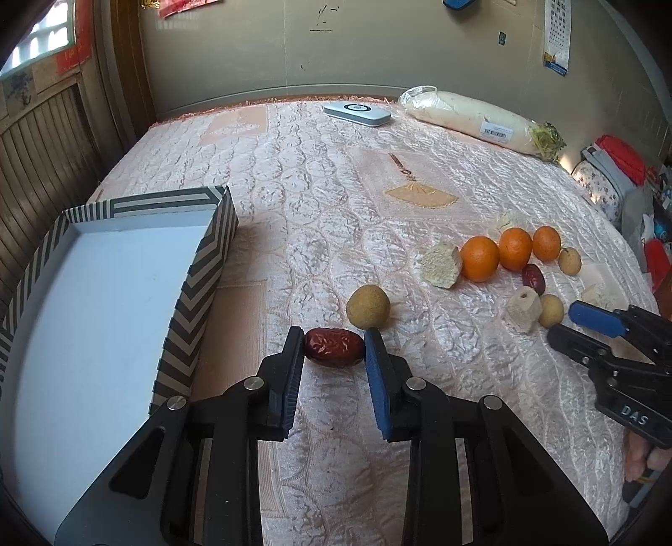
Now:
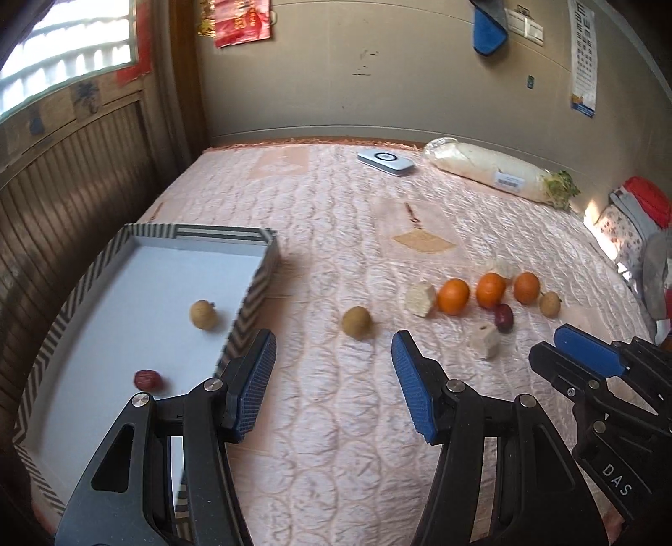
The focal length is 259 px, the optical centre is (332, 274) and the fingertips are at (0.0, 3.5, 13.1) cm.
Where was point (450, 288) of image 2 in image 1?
[477, 248]
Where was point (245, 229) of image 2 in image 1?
[189, 191]
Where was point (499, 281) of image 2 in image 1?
[525, 237]
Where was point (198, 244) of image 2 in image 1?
[139, 220]
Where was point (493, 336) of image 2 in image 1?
[536, 304]
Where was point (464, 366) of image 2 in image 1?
[505, 346]
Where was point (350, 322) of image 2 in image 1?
[361, 309]
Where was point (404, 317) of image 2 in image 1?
[424, 291]
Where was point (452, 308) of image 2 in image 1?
[482, 273]
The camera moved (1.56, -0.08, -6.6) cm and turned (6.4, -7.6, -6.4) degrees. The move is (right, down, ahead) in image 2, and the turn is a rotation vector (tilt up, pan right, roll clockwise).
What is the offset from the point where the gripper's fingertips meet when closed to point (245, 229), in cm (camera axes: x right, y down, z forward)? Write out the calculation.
Match in image 1: (189, 191)
Lens distortion: too large to triangulate
Depth by eye ≈ 24.0 cm
Right of the camera ≈ -8.4 cm
Down from the camera ≈ -4.4 cm
From the fingertips = (right, down, depth) - fingertips = (-8.4, -4.4, 24.0) - (0.0, 3.5, 13.1) = (-8.4, -7.9, 10.9) cm
Is that point where the fingertips would close? no
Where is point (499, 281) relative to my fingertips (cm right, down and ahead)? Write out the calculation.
Match in image 1: (525, 237)
Lens distortion: too large to triangulate
Depth by eye ≈ 20.2 cm
Right of the camera ≈ 15.3 cm
Down from the camera ≈ 0.6 cm
From the fingertips = (right, down, depth) - fingertips = (15.3, 0.6, 20.2) - (0.0, 3.5, 13.1) = (15.3, -2.9, 7.1) cm
Is that point where the fingertips would close? no
